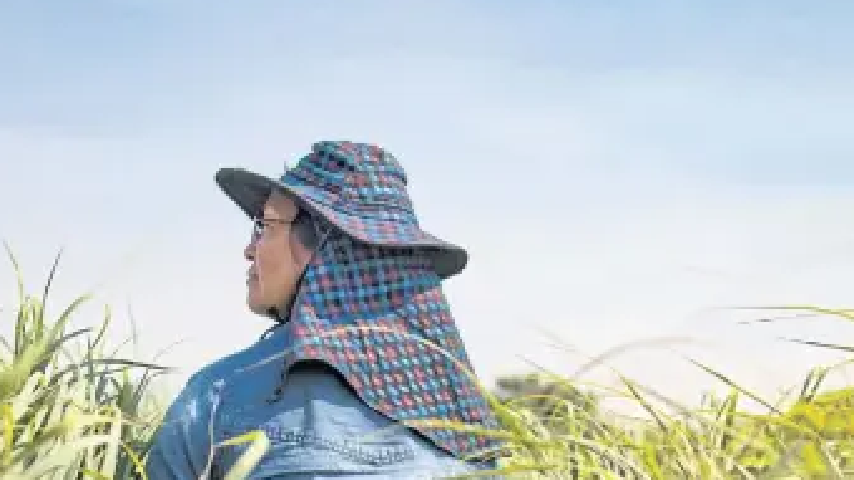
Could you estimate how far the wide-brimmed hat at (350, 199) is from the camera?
approximately 2.577 m
